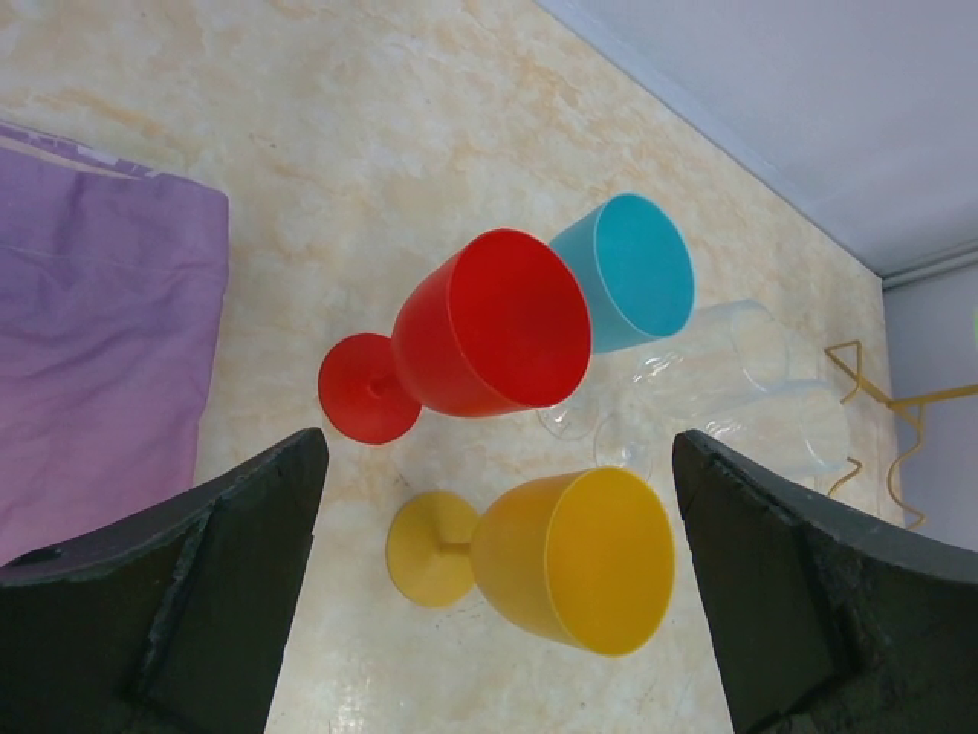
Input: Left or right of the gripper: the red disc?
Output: left
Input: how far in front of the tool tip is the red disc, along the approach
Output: 5.9in
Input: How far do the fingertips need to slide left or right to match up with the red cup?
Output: 0.2in left
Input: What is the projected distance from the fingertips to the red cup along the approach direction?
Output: 5.6in
